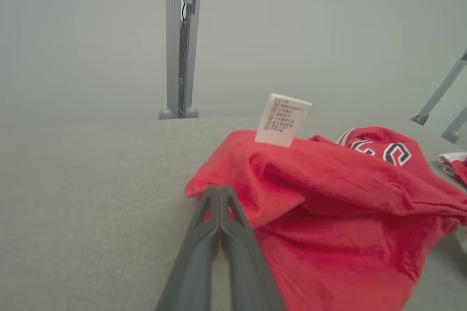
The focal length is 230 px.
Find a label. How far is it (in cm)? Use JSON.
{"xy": [287, 109], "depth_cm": 14.0}
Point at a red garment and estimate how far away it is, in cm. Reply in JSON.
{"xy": [351, 213], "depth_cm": 18.5}
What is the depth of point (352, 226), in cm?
19.1
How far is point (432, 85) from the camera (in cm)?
85.2
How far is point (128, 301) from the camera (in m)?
0.156
